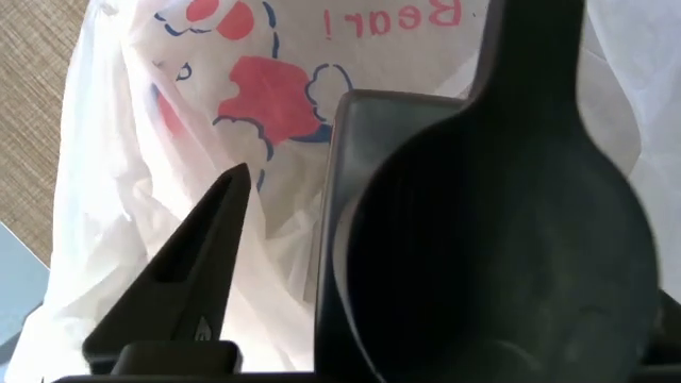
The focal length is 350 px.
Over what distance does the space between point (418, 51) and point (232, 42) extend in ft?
0.29

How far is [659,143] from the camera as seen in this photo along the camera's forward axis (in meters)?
0.15

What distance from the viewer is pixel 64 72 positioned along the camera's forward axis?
161mm

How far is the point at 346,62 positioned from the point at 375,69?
1.4 centimetres

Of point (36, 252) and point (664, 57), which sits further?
point (36, 252)

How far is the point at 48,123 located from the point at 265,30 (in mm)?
112

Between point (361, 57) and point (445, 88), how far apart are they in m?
0.04

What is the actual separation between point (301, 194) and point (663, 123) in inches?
6.31

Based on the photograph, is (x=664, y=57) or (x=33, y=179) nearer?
(x=664, y=57)

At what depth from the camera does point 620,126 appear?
6.36 inches

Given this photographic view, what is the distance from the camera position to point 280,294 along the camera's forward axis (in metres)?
0.17

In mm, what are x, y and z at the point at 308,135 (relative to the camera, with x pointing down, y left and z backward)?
(-27, 16, -168)

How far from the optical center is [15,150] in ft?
0.53

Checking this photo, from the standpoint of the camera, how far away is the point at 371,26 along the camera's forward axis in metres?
0.16

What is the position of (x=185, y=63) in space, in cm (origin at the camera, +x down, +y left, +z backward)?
(-5.7, 6.9, -15.4)

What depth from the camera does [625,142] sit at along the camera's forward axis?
0.16 m

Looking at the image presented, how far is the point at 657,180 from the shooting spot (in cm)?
14.6

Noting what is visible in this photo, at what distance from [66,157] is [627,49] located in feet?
0.84

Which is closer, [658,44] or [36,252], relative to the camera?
[658,44]

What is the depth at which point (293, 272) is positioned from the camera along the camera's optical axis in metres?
0.17

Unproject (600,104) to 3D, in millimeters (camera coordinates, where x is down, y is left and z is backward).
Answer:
(-41, -124, -164)
